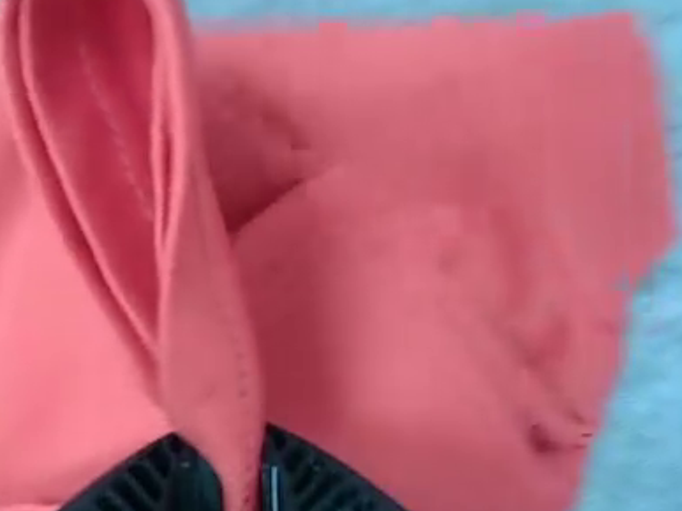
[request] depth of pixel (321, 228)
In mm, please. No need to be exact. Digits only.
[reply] 174
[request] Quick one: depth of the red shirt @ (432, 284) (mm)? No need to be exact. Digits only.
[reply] 177
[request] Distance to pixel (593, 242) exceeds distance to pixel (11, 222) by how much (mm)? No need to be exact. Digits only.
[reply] 26
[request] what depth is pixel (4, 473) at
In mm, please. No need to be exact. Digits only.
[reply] 162
